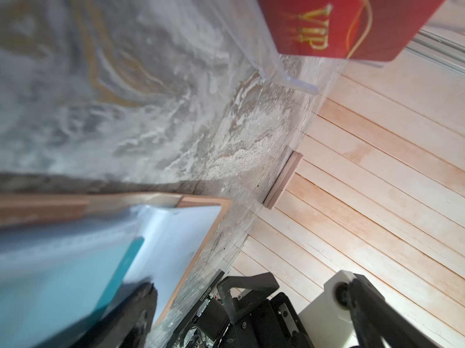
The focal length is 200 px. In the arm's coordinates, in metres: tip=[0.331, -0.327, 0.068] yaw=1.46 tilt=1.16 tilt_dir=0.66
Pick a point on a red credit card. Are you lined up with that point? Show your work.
Red credit card: at (339, 30)
Spot straight below the gripper: (180, 241)
Error right in the image: about 0.092 m
Error up in the image: about 0.059 m
Image right, in the arm's axes = (cos(yaw), sin(yaw)) = (cos(1.46), sin(1.46)) = (0.111, 0.994)
Image up, in the arm's axes = (-sin(yaw), cos(yaw)) = (-0.994, 0.111)
Move = error right * image right + error up * image up = 0.092 * (0.111, 0.994) + 0.059 * (-0.994, 0.111) = (-0.048, 0.098) m
New position = tip + move = (0.331, -0.327) + (-0.048, 0.098) = (0.283, -0.229) m
Distance to move = sqrt((-0.048)^2 + 0.098^2) = 0.109 m
Lined up (within 0.02 m)? 0.109 >= 0.02, so no
